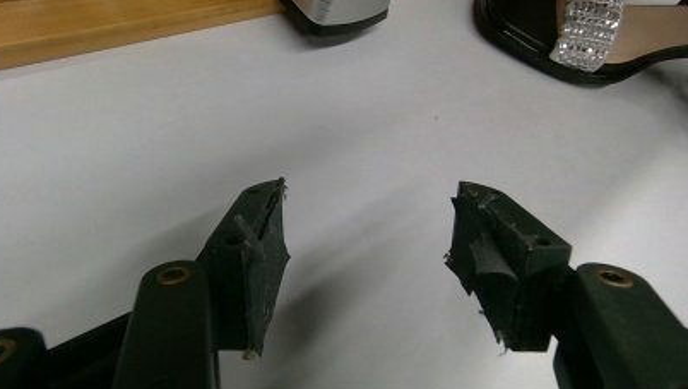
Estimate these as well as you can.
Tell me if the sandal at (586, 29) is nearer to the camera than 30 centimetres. yes
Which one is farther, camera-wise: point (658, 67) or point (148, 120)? point (658, 67)
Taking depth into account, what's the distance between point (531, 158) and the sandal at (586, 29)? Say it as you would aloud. nine centimetres
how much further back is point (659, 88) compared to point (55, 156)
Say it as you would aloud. sixteen centimetres
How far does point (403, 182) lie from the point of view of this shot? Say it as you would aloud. sixteen centimetres
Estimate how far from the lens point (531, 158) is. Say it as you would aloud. twenty centimetres
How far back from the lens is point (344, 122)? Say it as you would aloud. seventeen centimetres
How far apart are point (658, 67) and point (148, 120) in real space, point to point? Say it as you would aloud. thirty-six centimetres
